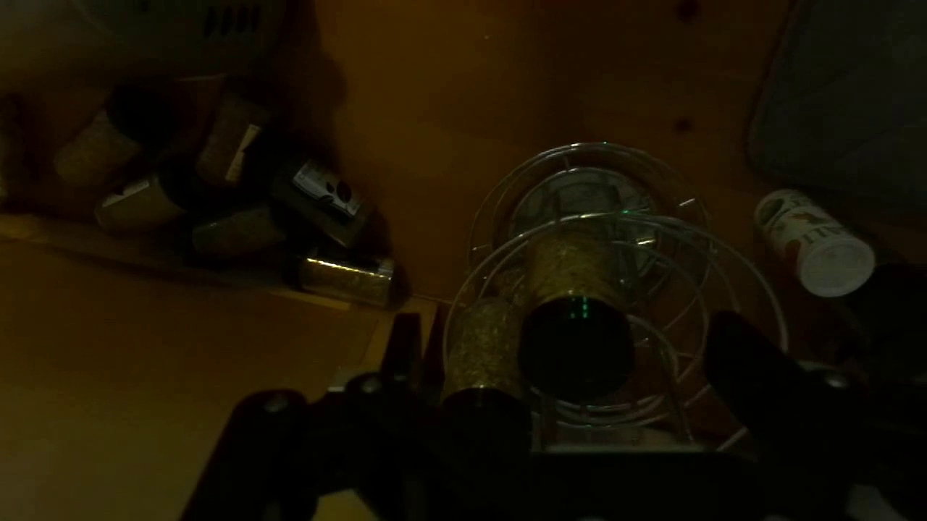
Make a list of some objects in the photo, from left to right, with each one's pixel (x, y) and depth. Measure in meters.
- spice jar: [13, 170]; 0.445 m
- spice jar: [131, 121]; 0.397 m
- spice jar: [155, 200]; 0.415 m
- spice jar: [237, 121]; 0.380 m
- spice jar: [256, 227]; 0.425 m
- spice jar: [301, 184]; 0.396 m
- spice jar: [334, 272]; 0.442 m
- spice jar: [483, 345]; 0.264 m
- spice jar: [576, 343]; 0.202 m
- white cylindrical container: [825, 257]; 0.328 m
- gray quilted mat: [842, 107]; 0.362 m

